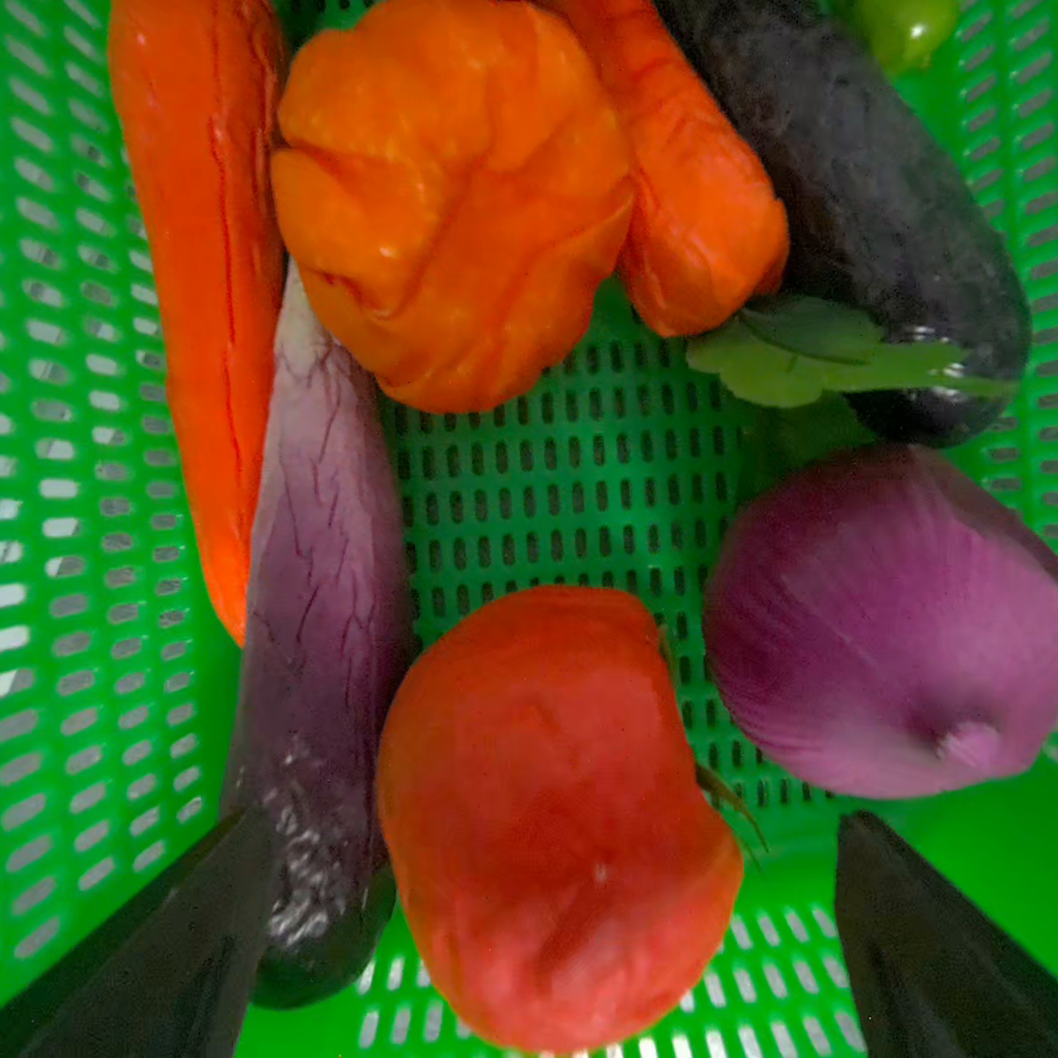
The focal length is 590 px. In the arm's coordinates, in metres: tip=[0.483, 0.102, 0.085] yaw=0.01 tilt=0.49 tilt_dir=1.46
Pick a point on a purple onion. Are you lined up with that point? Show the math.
Purple onion: at (893, 624)
Where the gripper would land: (544, 852)
Offset right in the picture ≈ 0.063 m
Offset up in the picture ≈ 0.031 m
Picture right, in the arm's axes = (cos(yaw), sin(yaw)) = (cos(0.01), sin(0.01)) = (1.000, 0.010)
Picture up, in the arm's axes = (-sin(yaw), cos(yaw)) = (-0.010, 1.000)
Move = offset right × picture right + offset up × picture up = 0.063 × (1.000, 0.010) + 0.031 × (-0.010, 1.000) = (0.063, 0.032) m
Target = tip + move = (0.483, 0.102) + (0.063, 0.032) = (0.546, 0.134) m
Distance to move = √(0.063² + 0.032²) = 0.071 m
Lined up (within 0.02 m)? 0.071 ≥ 0.02, so no
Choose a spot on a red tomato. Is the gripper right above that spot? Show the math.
Red tomato: at (534, 733)
Where the gripper would land: (544, 852)
Offset right in the picture ≈ -0.001 m
Offset up in the picture ≈ 0.016 m
Picture right, in the arm's axes = (cos(yaw), sin(yaw)) = (cos(0.01), sin(0.01)) = (1.000, 0.010)
Picture up, in the arm's axes = (-sin(yaw), cos(yaw)) = (-0.010, 1.000)
Move = offset right × picture right + offset up × picture up = -0.001 × (1.000, 0.010) + 0.016 × (-0.010, 1.000) = (-0.001, 0.016) m
Target = tip + move = (0.483, 0.102) + (-0.001, 0.016) = (0.482, 0.118) m
Distance to move = √((-0.001)² + 0.016²) = 0.016 m
Lined up (within 0.02 m)? 0.016 < 0.02, so yes
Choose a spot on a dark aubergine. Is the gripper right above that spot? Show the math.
Dark aubergine: at (875, 202)
Where the gripper would land: (544, 852)
Offset right in the picture ≈ 0.074 m
Offset up in the picture ≈ 0.113 m
Picture right, in the arm's axes = (cos(yaw), sin(yaw)) = (cos(0.01), sin(0.01)) = (1.000, 0.010)
Picture up, in the arm's axes = (-sin(yaw), cos(yaw)) = (-0.010, 1.000)
Move = offset right × picture right + offset up × picture up = 0.074 × (1.000, 0.010) + 0.113 × (-0.010, 1.000) = (0.073, 0.114) m
Target = tip + move = (0.483, 0.102) + (0.073, 0.114) = (0.556, 0.216) m
Distance to move = √(0.073² + 0.114²) = 0.135 m
Lined up (within 0.02 m)? 0.135 ≥ 0.02, so no
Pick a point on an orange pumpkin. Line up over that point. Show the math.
Orange pumpkin: at (443, 202)
Where the gripper would land: (544, 852)
Offset right in the picture ≈ -0.016 m
Offset up in the picture ≈ 0.099 m
Picture right, in the arm's axes = (cos(yaw), sin(yaw)) = (cos(0.01), sin(0.01)) = (1.000, 0.010)
Picture up, in the arm's axes = (-sin(yaw), cos(yaw)) = (-0.010, 1.000)
Move = offset right × picture right + offset up × picture up = -0.016 × (1.000, 0.010) + 0.099 × (-0.010, 1.000) = (-0.017, 0.099) m
Target = tip + move = (0.483, 0.102) + (-0.017, 0.099) = (0.466, 0.201) m
Distance to move = √((-0.017)² + 0.099²) = 0.100 m
Lined up before moving (within 0.02 m)? 0.100 ≥ 0.02, so no
